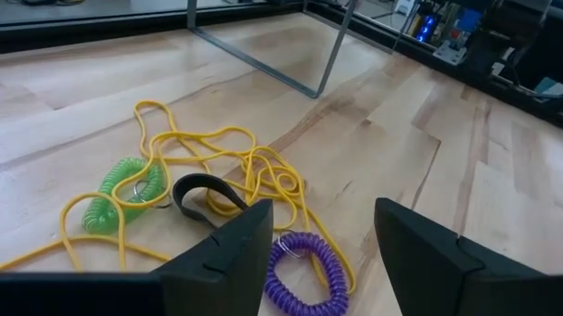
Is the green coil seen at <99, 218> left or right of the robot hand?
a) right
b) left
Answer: b)
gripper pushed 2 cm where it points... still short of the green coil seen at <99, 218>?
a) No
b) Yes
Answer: b)
